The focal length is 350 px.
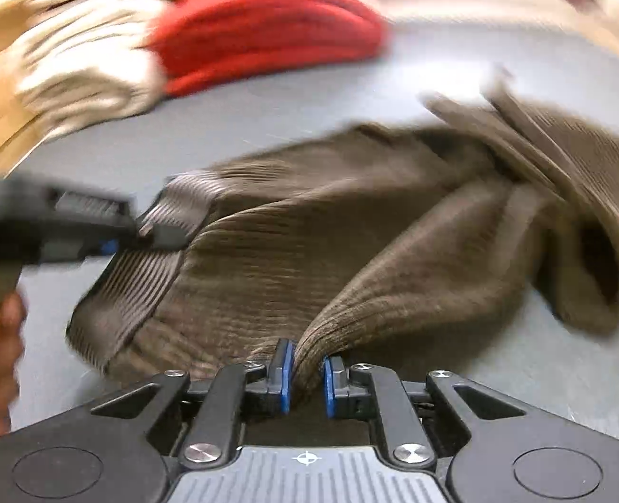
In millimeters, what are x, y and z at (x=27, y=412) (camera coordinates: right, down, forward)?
(-293, 163, 256)

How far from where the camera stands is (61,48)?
751mm

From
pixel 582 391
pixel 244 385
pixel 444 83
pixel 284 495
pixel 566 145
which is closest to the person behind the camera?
pixel 284 495

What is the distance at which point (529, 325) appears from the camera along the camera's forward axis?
0.219m

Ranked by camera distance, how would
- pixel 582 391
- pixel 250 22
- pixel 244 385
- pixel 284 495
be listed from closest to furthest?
1. pixel 284 495
2. pixel 244 385
3. pixel 582 391
4. pixel 250 22

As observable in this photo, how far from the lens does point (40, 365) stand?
0.982ft

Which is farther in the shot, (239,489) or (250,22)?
(250,22)

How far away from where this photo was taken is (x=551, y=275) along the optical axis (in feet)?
0.749

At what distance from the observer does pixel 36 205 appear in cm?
14.0

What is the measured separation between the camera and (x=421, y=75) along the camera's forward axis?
62.8 cm

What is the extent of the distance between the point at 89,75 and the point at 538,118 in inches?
39.87

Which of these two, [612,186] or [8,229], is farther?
[612,186]

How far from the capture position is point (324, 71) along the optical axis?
29.16 inches

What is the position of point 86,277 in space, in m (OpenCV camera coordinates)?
(-0.283, 0.031, 0.389)

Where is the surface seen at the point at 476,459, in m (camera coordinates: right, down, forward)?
(0.031, 0.038, 0.052)

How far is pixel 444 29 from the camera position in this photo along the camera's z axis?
0.901 metres

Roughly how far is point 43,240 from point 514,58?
0.931 metres

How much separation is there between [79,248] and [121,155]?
1.877 feet

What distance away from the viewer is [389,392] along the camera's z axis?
0.080 meters

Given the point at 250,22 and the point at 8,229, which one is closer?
the point at 8,229

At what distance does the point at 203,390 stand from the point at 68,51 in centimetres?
113.8

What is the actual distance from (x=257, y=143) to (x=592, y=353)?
497 mm

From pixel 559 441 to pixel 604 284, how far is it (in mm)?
237
